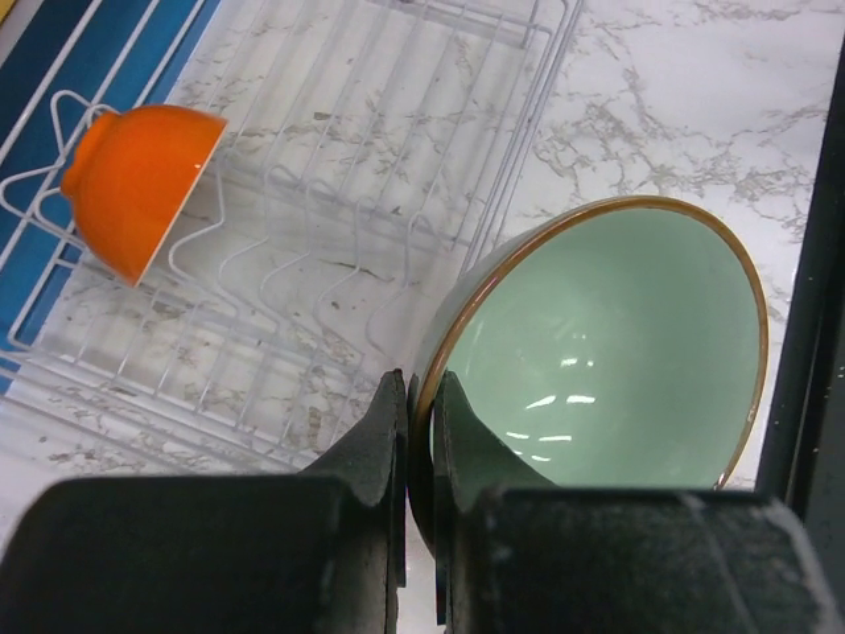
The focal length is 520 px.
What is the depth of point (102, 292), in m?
0.374
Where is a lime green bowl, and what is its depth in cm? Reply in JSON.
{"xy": [602, 340], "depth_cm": 17.8}
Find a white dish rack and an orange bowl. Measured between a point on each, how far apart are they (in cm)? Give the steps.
White dish rack: pixel (357, 185), depth ~ 39.4 cm
Orange bowl: pixel (130, 178), depth ~ 26.8 cm
Difference across the image ~ 10.5 cm
Depth difference = 39.4 - 26.8 = 12.6 cm
Distance = sqrt(difference across the image**2 + depth difference**2) = sqrt(10.5**2 + 12.6**2) = 16.4 cm
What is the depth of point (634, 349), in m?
0.177
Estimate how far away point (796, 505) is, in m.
0.349
